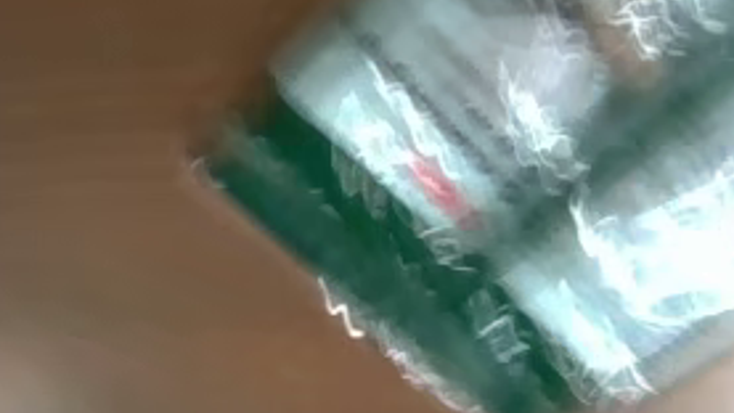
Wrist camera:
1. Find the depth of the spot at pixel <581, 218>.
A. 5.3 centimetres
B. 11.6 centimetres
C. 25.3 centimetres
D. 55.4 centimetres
C. 25.3 centimetres
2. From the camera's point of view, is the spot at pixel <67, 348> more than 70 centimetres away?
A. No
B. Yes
A. No
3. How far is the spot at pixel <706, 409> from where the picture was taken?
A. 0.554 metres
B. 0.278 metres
B. 0.278 metres
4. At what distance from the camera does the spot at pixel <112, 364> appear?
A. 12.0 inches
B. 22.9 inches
A. 12.0 inches
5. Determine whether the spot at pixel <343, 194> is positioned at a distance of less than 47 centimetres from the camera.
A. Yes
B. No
A. Yes
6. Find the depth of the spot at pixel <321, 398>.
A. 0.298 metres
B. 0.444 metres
A. 0.298 metres
